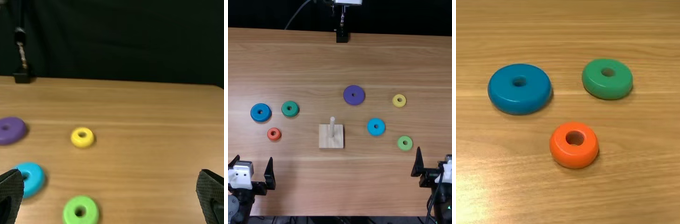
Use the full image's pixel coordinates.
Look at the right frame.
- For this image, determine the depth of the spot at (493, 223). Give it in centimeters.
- 21.0 cm.
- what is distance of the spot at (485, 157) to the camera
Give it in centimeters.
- 24.8 cm.
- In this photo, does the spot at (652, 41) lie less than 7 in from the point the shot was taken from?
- No.
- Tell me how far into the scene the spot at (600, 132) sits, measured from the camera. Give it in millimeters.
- 279 mm.
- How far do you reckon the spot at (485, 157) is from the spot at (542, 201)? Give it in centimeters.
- 6.5 cm.
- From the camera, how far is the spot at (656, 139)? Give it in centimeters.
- 27.8 cm.
